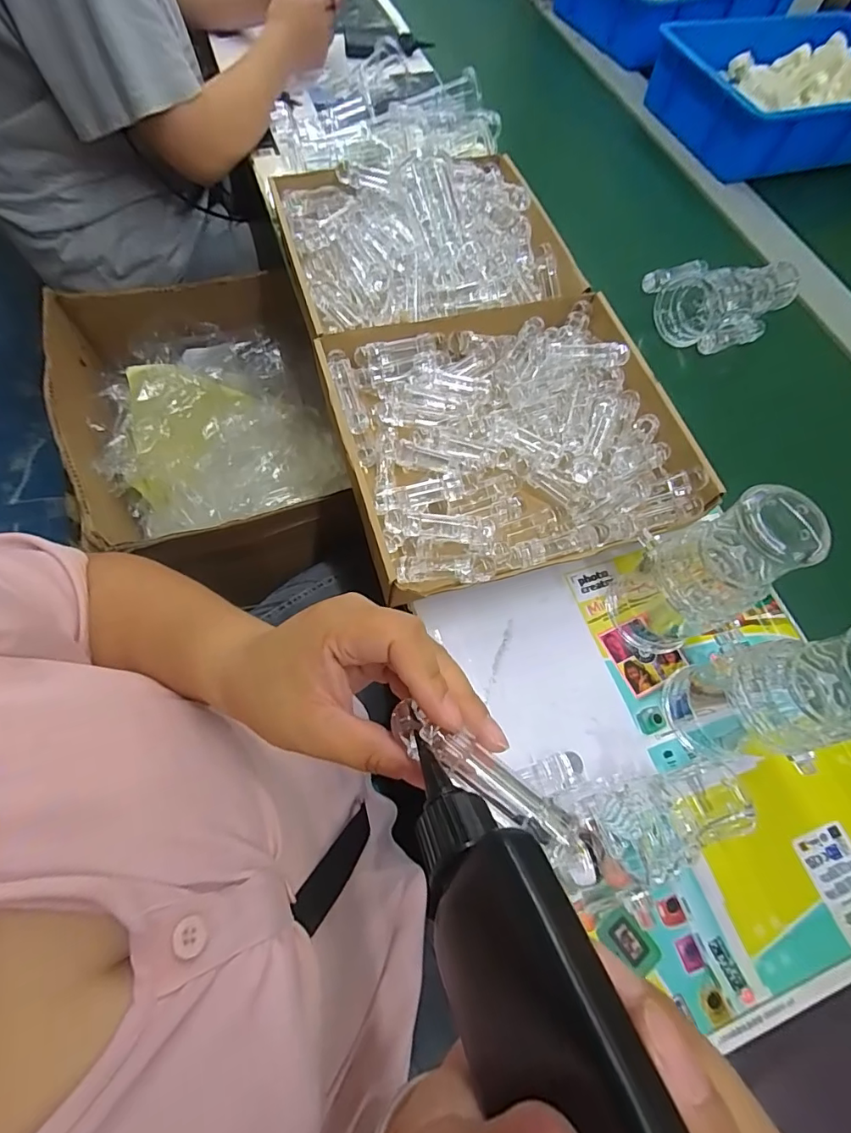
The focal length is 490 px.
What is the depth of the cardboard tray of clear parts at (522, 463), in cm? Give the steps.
Endpoints: (353, 473), (667, 397)
True size ≈ 31.7 cm
Apparent size = sqrt((667 - 353)^2 + (473 - 397)^2) = 323 px
Distance from the camera = focal length * true size / apparent size = 490 * 31.7 / 323 = 48.1 cm
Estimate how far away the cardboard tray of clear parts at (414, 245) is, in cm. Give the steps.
Endpoints: (292, 257), (550, 222)
True size ≈ 29.8 cm
Apparent size = sqrt((550 - 292)^2 + (257 - 222)^2) = 260 px
Distance from the camera = focal length * true size / apparent size = 490 * 29.8 / 260 = 56.2 cm
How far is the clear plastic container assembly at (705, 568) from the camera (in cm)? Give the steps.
Endpoints: (614, 623), (822, 511)
True size ≈ 17.6 cm
Apparent size = sqrt((822 - 614)^2 + (623 - 511)^2) = 236 px
Distance from the camera = focal length * true size / apparent size = 490 * 17.6 / 236 = 36.5 cm
